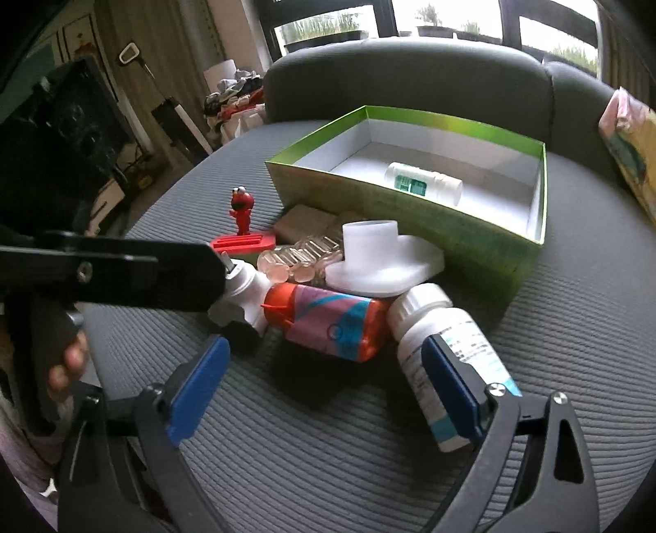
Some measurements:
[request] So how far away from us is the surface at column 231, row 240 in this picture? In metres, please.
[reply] Looks like 0.217m.
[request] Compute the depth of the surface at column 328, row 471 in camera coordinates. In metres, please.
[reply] It's roughly 0.119m from the lens.
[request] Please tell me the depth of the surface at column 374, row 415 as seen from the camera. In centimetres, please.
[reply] Somewhere near 13.9cm.
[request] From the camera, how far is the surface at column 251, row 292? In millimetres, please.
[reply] 185mm, roughly.
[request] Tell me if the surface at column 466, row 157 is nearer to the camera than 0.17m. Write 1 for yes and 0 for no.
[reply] 0
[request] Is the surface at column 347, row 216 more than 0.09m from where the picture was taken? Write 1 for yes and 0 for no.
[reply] 1
